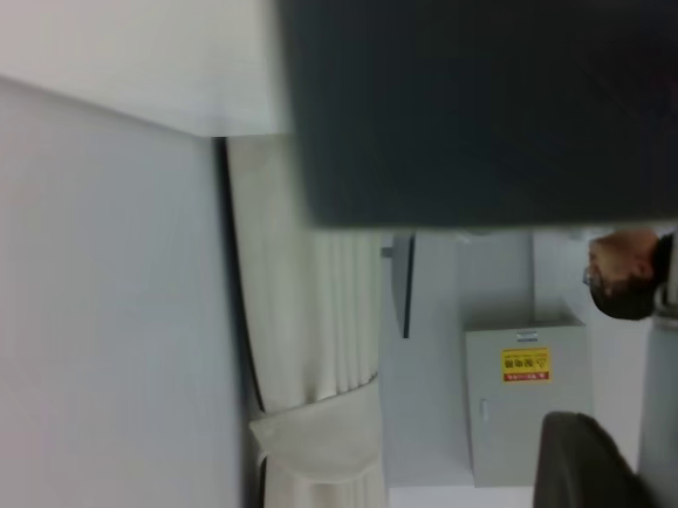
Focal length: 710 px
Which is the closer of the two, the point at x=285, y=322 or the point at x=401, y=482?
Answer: the point at x=285, y=322
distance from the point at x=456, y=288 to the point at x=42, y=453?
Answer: 312.3 cm
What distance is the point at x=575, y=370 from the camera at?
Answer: 336.2 cm
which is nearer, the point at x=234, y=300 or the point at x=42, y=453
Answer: the point at x=42, y=453
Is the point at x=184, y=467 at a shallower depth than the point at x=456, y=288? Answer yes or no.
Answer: yes
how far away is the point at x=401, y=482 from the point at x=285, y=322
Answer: 296.4 cm
